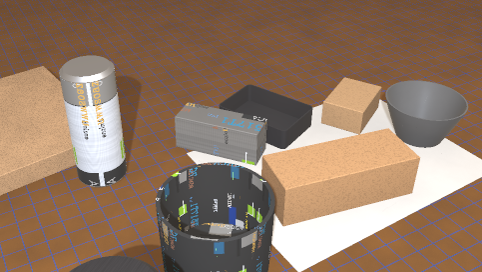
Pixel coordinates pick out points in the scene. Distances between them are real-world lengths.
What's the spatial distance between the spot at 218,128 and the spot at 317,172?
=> 13 centimetres.
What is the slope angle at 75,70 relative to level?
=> 0°.
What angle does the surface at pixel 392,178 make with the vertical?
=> 0°.
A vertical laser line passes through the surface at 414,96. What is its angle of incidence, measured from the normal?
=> 69°.
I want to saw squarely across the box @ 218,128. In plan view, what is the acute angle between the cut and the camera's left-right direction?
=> 70°.
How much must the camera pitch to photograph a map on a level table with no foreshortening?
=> 55°.
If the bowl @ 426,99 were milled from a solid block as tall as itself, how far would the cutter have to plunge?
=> 5 centimetres.
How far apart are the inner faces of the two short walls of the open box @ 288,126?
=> 9 centimetres.
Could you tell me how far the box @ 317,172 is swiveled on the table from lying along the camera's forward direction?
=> 69°.
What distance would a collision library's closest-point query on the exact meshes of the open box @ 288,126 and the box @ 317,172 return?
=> 6 centimetres.
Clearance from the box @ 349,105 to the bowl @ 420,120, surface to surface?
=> 2 centimetres.
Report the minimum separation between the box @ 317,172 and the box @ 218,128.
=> 4 centimetres.
